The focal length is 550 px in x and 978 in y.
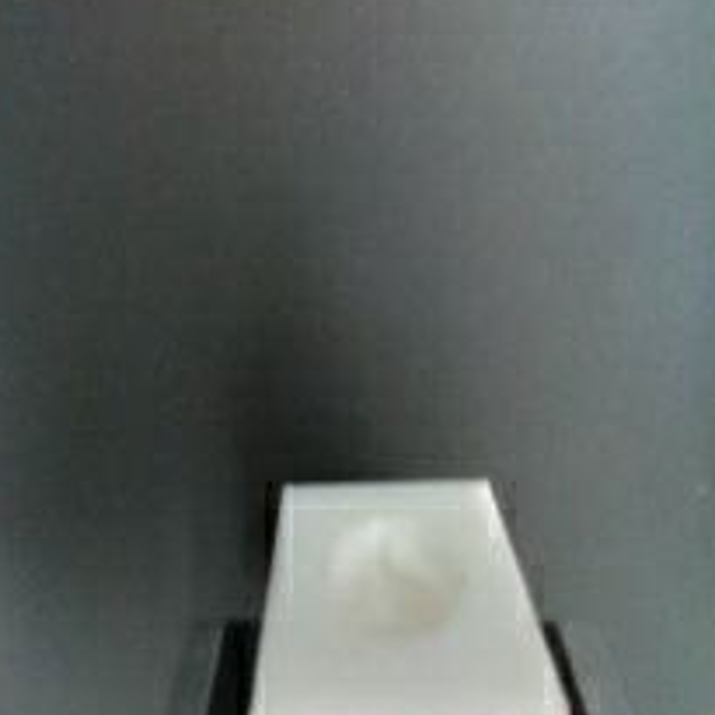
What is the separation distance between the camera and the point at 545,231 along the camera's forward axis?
9.5cm

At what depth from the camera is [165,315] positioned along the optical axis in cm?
8.7

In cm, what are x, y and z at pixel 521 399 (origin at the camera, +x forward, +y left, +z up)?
(9.8, -2.9, -0.4)

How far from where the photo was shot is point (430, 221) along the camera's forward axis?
9.2cm

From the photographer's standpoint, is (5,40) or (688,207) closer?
(5,40)

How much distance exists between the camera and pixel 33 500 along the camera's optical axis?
89 millimetres

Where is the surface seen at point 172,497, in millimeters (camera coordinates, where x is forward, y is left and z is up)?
(92, 31, -13)

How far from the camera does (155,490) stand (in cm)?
9.1

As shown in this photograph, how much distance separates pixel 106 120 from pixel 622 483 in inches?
3.76

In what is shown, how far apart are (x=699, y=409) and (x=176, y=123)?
98 millimetres

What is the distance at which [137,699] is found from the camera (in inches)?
3.79

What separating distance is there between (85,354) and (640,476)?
0.098 m

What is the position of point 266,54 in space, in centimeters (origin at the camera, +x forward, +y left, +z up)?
(8.5, 1.4, 2.6)

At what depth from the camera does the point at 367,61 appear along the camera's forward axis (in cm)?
8.7

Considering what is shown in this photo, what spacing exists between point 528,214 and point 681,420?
0.128 ft

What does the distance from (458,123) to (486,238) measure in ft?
0.039

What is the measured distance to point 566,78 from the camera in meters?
0.093

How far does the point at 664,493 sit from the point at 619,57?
4.7cm

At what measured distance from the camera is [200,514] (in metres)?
0.093
